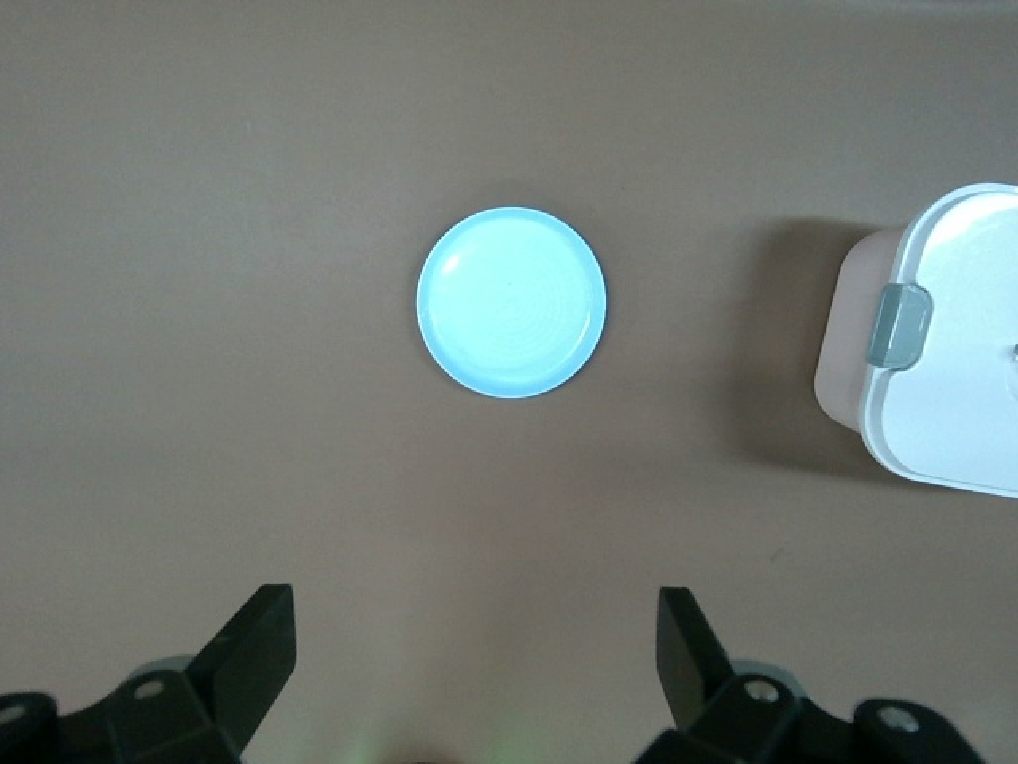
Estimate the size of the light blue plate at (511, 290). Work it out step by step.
Actual size ≈ 18.5 cm
Opposite edges: (511, 207), (511, 397)
Size in pixels = 397 - 207 = 190 px
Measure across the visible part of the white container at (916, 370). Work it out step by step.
Actual size ≈ 20.7 cm
Opposite edges: (916, 220), (916, 479)
Size in pixels = 479 - 220 = 259 px
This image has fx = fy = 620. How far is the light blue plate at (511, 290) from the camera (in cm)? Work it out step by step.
Distance = focal length * actual size / size in pixels = 620 * 18.5 / 190 = 60.4 cm
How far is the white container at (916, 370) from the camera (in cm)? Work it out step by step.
Distance = focal length * actual size / size in pixels = 620 * 20.7 / 259 = 49.6 cm
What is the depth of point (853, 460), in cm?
65.3
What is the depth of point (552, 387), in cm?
61.9
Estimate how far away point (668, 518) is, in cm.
65.9
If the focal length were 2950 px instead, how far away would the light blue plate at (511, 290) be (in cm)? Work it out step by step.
Distance = focal length * actual size / size in pixels = 2950 * 18.5 / 190 = 287.2 cm
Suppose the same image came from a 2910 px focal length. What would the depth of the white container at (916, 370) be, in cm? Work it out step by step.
Distance = focal length * actual size / size in pixels = 2910 * 20.7 / 259 = 232.6 cm
